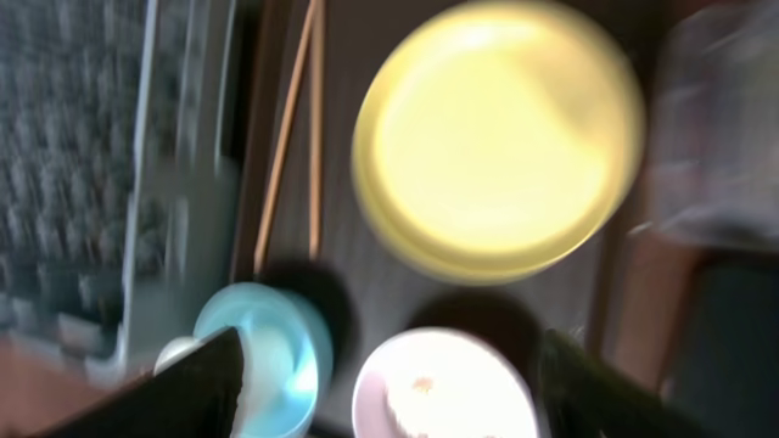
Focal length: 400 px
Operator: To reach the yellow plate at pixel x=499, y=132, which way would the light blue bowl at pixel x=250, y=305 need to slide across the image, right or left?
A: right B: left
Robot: A: right
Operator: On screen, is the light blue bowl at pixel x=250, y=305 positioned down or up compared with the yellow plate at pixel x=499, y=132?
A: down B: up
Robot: A: down
